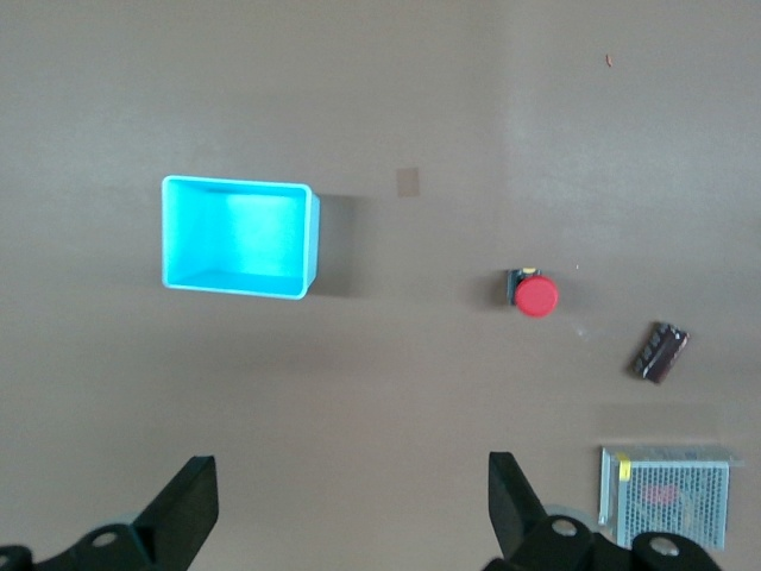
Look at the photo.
- Does the red button at (538, 296) lie left or right of the jaws?
- Right
- What's the depth to the red button at (538, 296) (inches)? No need to be exact.
- 17 in
- you need to point at the red button at (538, 296) - up or down in your camera picture?
- Up
